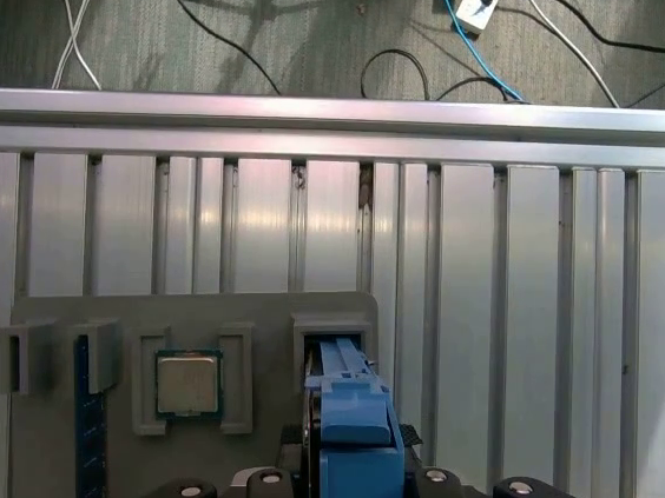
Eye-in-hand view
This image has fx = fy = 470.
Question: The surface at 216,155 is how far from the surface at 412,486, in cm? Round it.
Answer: Around 22 cm

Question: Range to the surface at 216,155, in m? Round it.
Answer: Around 0.28 m

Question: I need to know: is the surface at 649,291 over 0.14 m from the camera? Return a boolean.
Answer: True

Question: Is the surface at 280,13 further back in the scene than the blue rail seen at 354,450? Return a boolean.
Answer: True

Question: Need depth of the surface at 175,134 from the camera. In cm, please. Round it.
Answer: Around 28 cm

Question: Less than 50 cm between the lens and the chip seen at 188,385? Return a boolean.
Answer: True

